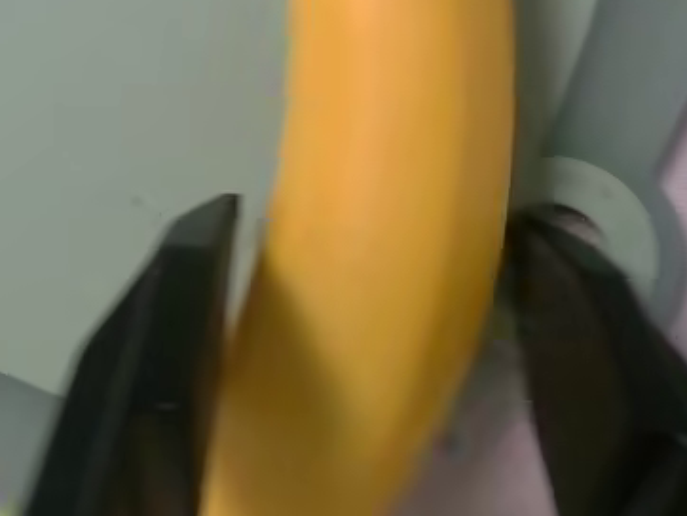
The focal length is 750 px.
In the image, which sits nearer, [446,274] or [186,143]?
[446,274]

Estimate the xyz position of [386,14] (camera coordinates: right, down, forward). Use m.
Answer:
(0.005, -0.030, 0.091)

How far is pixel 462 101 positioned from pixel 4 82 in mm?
94

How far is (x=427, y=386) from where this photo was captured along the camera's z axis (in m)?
0.105

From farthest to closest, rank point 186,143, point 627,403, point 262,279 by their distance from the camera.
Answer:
point 186,143 → point 262,279 → point 627,403

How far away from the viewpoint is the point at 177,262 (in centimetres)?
9.8

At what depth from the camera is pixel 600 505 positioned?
89mm

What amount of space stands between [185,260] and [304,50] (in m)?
0.032

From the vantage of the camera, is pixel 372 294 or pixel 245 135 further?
pixel 245 135

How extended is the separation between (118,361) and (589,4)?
0.292 ft

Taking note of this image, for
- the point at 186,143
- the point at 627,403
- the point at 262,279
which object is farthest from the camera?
the point at 186,143

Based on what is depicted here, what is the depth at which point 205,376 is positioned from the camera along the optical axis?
9.1 cm

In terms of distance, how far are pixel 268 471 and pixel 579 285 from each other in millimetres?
51

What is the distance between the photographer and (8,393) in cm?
15.5

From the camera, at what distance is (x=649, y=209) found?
12.4 cm

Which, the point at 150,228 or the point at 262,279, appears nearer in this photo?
the point at 262,279

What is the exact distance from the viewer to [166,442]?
0.081 m

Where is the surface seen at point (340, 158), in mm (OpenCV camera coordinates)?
(0, -13, 96)

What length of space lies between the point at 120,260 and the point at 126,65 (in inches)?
1.46

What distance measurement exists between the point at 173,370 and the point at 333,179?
0.032 meters

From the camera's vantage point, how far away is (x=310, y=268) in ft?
0.331

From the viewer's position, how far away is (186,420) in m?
0.080

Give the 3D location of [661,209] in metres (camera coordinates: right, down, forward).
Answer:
(0.052, -0.008, 0.124)
